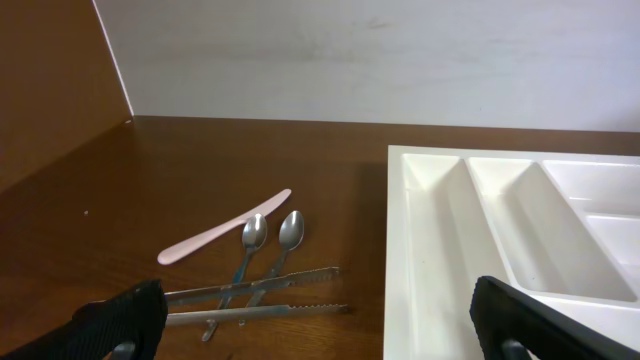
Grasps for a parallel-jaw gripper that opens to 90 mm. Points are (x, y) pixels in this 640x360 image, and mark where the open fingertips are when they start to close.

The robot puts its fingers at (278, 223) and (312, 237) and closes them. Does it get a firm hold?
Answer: Yes

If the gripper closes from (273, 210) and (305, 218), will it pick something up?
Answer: No

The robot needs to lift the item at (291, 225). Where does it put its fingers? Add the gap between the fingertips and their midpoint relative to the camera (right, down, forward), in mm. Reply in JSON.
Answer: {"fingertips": [[276, 227], [309, 237]], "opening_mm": 43, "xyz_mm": [-32, 56, 359]}

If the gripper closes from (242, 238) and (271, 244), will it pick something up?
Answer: No

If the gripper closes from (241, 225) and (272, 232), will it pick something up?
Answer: Yes

